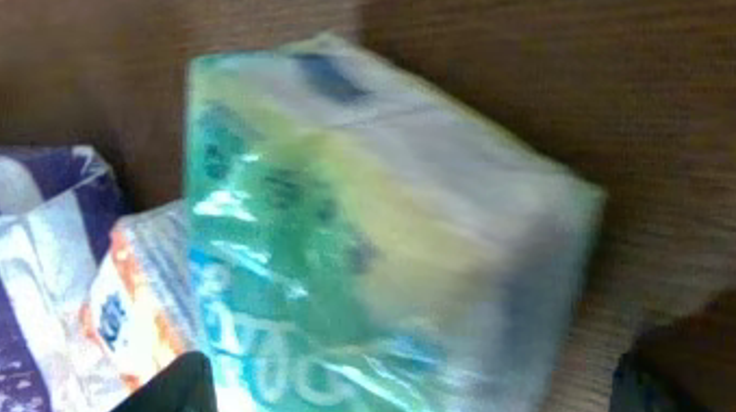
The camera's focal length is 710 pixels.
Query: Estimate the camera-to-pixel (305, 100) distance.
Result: 8.6 cm.
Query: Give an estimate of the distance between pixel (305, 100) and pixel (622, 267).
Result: I get 4.6 cm.
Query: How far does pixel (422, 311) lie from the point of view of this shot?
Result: The depth is 7.5 cm.
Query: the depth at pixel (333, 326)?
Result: Looks like 8.5 cm.
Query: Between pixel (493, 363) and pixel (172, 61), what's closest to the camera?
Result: Pixel (493, 363), I think.
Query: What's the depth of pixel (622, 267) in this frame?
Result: Depth: 9.1 cm.
